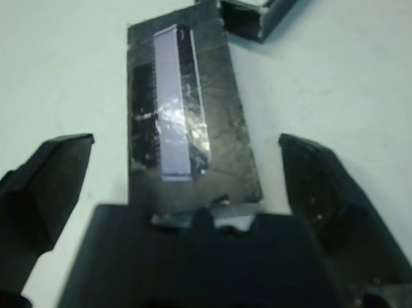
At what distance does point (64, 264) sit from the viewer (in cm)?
12.4

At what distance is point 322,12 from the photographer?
151mm

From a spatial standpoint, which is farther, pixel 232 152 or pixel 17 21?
pixel 17 21

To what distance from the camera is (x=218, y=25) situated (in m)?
0.13

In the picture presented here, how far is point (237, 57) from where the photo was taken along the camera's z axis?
0.15 metres

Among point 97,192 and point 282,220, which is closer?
point 282,220

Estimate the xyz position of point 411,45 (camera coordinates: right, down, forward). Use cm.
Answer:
(10.9, -5.8, 13.6)

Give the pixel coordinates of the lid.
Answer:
(182, 124)

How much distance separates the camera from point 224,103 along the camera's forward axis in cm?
11.4

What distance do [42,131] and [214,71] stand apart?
0.401 ft

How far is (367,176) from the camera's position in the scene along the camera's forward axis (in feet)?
0.39

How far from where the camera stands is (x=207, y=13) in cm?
13.9

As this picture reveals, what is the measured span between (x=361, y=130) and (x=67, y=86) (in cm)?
18.2

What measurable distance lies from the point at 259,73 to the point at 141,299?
13.4 cm

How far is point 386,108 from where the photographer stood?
127mm

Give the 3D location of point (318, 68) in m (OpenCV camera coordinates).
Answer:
(0.061, -0.047, 0.140)

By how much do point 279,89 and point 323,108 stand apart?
2.5 centimetres

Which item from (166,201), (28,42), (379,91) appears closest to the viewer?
(166,201)
